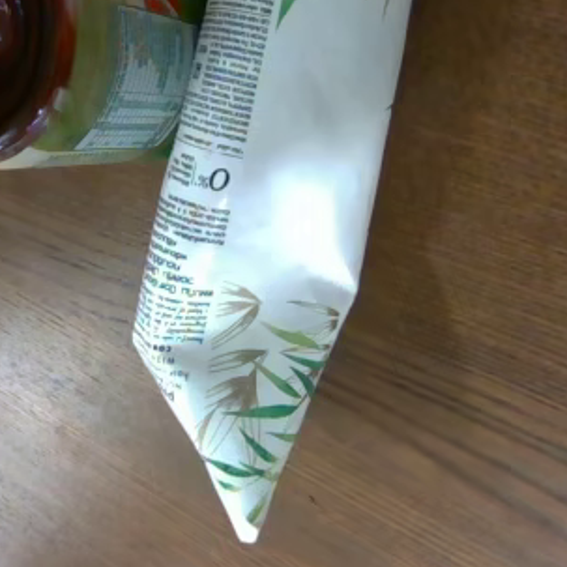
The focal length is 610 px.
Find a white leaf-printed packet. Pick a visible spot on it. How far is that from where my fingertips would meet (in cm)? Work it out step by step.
Where the fingertips would meet: at (264, 453), depth ≈ 9.5 cm
White leaf-printed packet: at (277, 156), depth ≈ 15.5 cm
Ahead = object depth - fingertip depth = 15.5 - 9.5 = 6.0 cm
Right of the fingertips ≈ 0.3 cm
Down from the fingertips ≈ -5.4 cm
Straight-line distance = sqrt(ahead^2 + right^2 + down^2) = sqrt(6.0^2 + 0.3^2 + (-5.4)^2) = 8.1 cm
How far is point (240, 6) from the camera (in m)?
0.146
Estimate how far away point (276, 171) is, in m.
0.156
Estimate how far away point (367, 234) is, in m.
0.193
